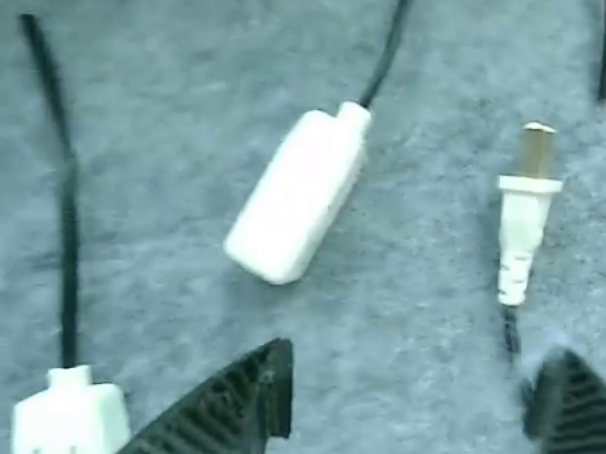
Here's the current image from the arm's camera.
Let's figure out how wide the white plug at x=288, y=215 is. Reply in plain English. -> Width-wise, the white plug at x=288, y=215 comes in at 25 millimeters.
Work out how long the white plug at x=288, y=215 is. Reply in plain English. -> Measured along its longest side, the white plug at x=288, y=215 is about 59 millimeters.
